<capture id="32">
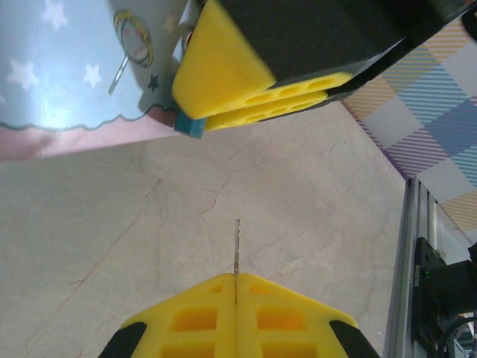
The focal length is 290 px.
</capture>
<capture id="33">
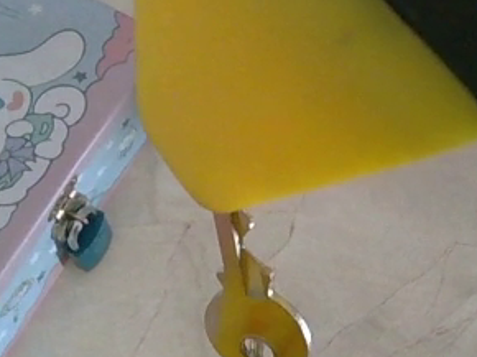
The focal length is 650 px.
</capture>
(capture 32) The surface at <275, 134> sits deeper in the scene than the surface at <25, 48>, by 32cm.
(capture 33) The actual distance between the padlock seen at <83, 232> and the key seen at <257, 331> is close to 23cm.
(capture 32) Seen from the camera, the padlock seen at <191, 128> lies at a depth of 12cm.
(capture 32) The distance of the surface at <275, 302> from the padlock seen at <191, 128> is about 7cm.
